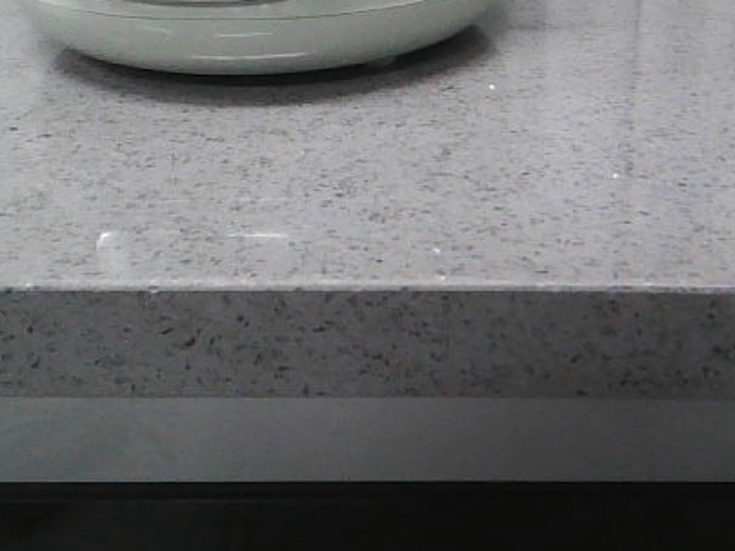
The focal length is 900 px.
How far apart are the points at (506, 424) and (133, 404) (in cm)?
12.1
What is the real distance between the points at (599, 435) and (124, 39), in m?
0.237
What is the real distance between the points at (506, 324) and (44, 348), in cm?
13.4
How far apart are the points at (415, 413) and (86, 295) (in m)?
0.109
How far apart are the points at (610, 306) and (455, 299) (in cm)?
4.3
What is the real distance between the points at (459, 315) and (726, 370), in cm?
8.0
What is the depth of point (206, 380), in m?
0.263
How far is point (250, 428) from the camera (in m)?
0.294
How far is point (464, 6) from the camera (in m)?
0.400
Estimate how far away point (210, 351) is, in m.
0.259
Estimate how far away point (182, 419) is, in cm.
29.2
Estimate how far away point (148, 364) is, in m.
0.261
